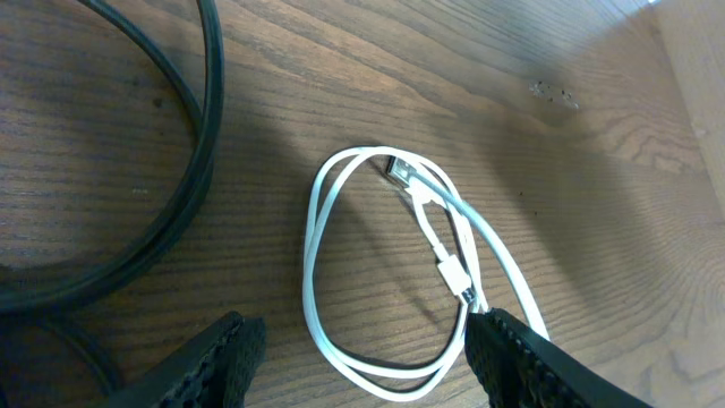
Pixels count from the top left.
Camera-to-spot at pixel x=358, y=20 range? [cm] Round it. 19 centimetres.
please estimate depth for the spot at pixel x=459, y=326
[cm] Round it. 18 centimetres.
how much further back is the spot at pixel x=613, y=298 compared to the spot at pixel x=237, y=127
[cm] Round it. 15 centimetres.
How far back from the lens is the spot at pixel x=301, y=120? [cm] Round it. 15 centimetres.
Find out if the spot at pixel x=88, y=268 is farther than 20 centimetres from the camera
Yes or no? No.
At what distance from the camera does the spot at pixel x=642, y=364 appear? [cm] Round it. 29 centimetres.
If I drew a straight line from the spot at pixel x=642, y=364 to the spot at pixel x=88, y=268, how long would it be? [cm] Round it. 37 centimetres.
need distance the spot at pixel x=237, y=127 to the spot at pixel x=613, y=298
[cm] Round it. 31 centimetres.
